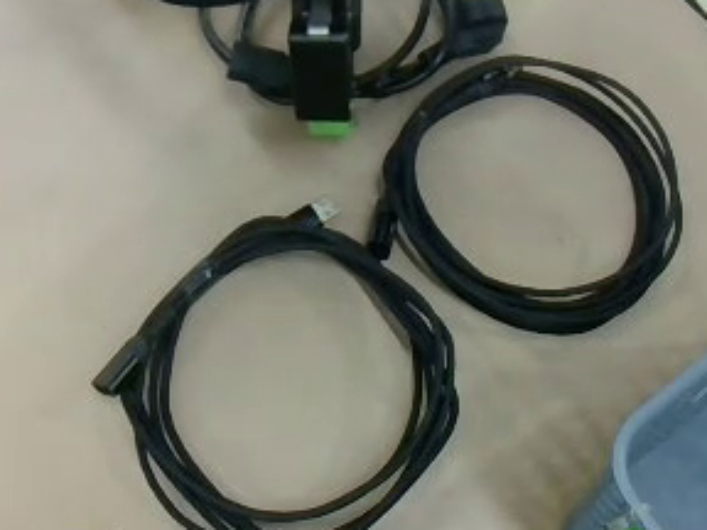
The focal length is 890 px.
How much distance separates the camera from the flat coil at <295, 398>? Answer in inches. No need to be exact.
Around 17 inches.
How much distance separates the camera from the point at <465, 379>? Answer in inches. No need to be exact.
Around 18 inches.
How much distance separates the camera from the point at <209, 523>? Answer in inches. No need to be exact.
Around 16 inches.
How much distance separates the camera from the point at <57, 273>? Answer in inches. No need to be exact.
Around 18 inches.
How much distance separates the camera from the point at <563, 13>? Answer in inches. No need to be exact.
Around 22 inches.
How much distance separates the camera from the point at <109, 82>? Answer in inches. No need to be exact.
Around 21 inches.
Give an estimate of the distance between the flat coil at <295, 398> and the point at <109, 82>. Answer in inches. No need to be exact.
I'd say 9 inches.
